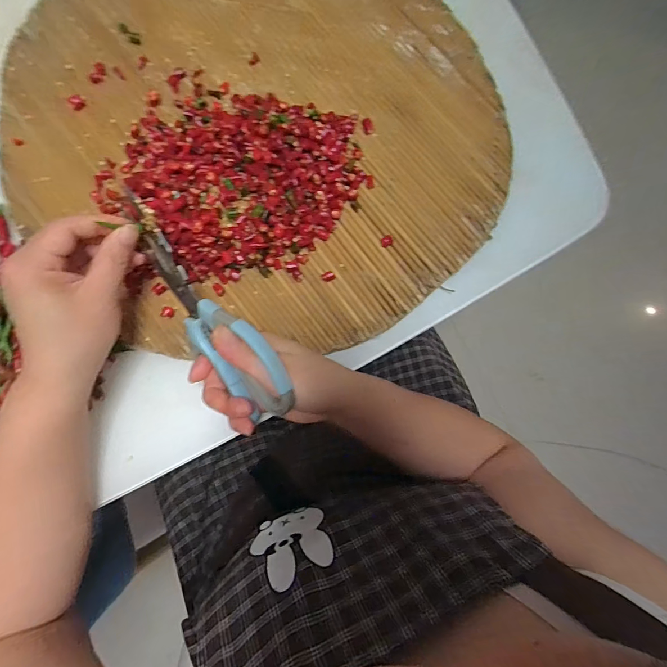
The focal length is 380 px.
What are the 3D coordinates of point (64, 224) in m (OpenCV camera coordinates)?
(-0.180, -0.073, 0.256)

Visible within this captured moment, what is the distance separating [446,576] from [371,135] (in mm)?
377

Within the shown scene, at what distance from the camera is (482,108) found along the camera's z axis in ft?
1.265

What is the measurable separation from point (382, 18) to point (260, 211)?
0.822 feet

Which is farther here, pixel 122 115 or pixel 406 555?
pixel 122 115

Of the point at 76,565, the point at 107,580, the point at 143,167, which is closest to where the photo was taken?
the point at 76,565

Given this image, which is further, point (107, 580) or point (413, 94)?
point (107, 580)

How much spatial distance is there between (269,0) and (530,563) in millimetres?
543

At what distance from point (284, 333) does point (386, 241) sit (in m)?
0.129

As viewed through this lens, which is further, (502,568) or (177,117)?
(177,117)

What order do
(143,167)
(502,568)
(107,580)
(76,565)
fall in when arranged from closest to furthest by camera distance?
(502,568)
(76,565)
(143,167)
(107,580)

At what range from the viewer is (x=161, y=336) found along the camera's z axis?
342 millimetres

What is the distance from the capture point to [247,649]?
0.239 meters

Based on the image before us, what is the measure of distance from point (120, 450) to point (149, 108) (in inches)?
12.63

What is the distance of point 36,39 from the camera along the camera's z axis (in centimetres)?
37.5

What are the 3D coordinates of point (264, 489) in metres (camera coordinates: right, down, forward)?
(-0.079, 0.179, 0.439)

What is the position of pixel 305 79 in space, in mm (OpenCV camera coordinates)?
(-28, -253, 381)

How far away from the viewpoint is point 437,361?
58.6 cm

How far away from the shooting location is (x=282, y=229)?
0.346 metres

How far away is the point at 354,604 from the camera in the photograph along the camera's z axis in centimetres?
25.0

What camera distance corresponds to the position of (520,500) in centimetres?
34.7

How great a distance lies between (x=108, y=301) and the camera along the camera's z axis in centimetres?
27.3

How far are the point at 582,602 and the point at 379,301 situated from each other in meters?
0.250
